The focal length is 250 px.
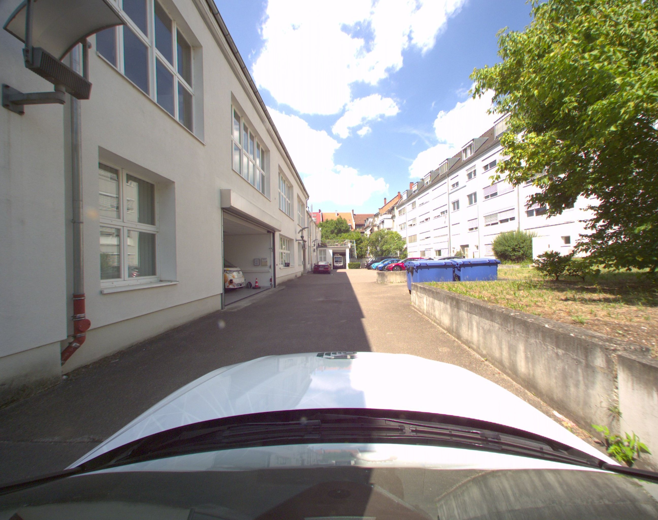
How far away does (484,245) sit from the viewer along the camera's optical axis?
2709 centimetres

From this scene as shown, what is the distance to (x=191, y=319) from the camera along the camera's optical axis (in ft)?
20.5

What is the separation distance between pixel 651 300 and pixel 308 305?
7.18 meters

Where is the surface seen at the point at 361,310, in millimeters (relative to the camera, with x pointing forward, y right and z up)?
(6957, 780, -1457)

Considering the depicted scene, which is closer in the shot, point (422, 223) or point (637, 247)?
point (637, 247)

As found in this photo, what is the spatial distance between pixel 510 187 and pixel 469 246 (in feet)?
89.1

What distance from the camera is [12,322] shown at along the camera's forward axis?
272 cm

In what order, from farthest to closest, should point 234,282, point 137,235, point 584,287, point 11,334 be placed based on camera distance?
point 234,282, point 137,235, point 584,287, point 11,334

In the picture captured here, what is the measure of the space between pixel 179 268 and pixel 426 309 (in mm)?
5915

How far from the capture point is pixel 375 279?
1753cm

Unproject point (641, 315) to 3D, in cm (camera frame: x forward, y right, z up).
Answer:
(254, 318, -59)

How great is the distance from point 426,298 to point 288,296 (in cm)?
624

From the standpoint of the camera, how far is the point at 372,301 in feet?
27.7

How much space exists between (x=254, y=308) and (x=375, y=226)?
212 feet

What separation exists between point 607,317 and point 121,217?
7497mm

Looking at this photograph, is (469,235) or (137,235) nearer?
(137,235)

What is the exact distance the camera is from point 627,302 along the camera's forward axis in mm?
3379

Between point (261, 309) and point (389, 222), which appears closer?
point (261, 309)

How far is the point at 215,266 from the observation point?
24.3 ft

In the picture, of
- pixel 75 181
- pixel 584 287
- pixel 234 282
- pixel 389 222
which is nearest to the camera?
pixel 75 181

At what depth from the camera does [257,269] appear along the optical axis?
14.0 meters

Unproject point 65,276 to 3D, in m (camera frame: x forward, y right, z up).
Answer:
(3.26, -3.55, -0.23)

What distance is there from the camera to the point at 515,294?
4121 millimetres
